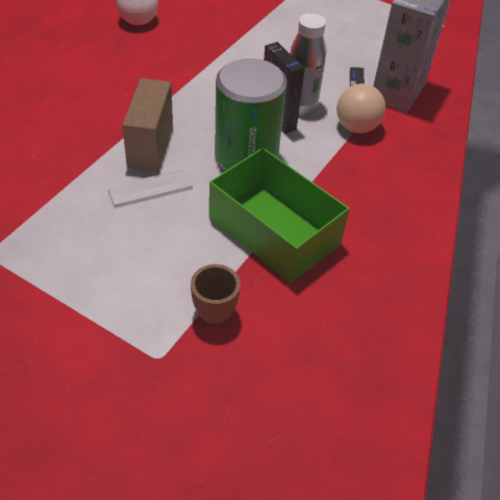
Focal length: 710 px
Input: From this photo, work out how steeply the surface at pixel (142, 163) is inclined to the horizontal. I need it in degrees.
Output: 90
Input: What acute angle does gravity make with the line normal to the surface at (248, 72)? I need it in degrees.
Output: 0
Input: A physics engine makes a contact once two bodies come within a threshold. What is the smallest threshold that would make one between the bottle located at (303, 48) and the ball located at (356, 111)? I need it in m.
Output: 0.027
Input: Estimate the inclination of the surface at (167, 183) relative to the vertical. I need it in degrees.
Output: 90
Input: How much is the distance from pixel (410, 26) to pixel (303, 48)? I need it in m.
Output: 0.122
